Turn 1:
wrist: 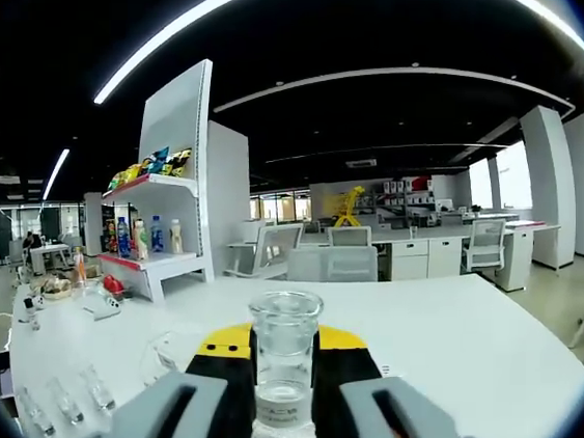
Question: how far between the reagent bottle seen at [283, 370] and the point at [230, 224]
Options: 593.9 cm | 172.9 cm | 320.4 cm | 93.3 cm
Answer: 320.4 cm

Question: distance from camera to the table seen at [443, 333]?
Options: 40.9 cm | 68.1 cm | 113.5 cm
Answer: 40.9 cm

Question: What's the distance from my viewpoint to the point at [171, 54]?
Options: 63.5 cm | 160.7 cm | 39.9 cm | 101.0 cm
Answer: 160.7 cm

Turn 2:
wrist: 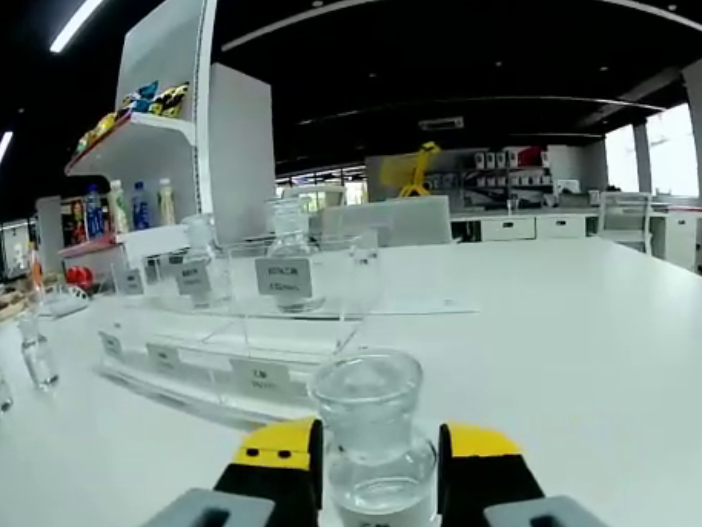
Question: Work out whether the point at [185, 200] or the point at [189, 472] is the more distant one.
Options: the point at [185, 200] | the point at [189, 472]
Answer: the point at [185, 200]

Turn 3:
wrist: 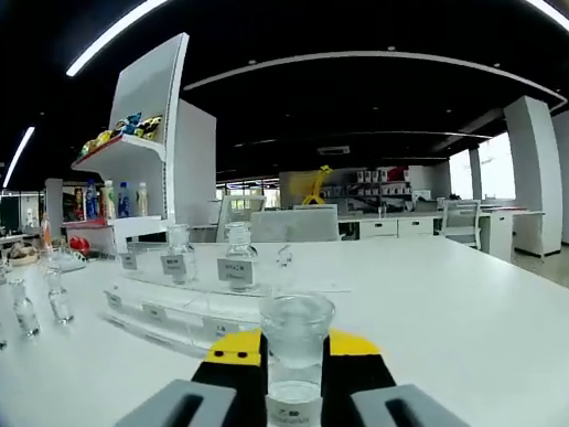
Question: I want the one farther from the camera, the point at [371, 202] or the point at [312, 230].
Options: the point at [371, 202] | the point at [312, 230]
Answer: the point at [371, 202]

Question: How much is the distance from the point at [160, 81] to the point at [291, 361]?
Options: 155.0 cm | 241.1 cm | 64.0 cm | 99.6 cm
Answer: 155.0 cm

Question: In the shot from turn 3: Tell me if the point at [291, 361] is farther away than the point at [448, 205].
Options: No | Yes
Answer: No

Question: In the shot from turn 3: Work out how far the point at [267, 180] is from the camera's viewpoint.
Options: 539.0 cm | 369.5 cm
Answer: 539.0 cm

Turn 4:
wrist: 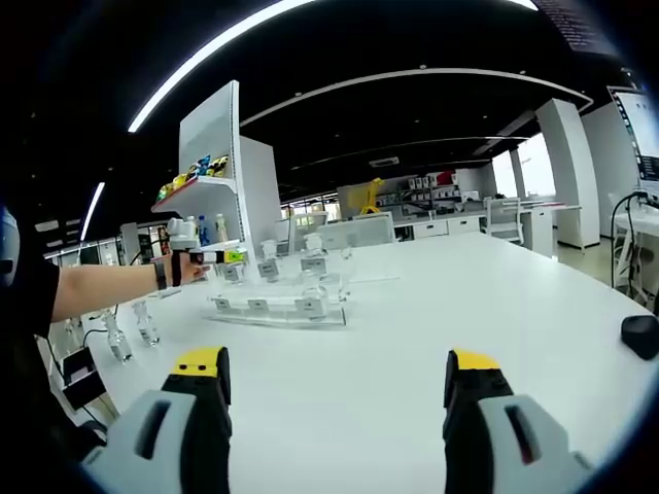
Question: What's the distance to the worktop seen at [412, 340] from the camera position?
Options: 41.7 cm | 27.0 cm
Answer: 27.0 cm

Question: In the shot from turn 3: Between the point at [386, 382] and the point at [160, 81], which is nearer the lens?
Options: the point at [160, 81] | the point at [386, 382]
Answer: the point at [386, 382]

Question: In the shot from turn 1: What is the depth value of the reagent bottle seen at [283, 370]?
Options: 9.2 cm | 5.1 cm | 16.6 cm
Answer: 9.2 cm

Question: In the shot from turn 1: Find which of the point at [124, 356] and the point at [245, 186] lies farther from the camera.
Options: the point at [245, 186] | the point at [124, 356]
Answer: the point at [245, 186]

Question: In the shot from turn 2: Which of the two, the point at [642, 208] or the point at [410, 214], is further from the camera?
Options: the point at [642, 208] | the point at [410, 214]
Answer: the point at [642, 208]

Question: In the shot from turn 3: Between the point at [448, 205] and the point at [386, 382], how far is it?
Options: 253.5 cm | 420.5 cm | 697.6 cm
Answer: 253.5 cm

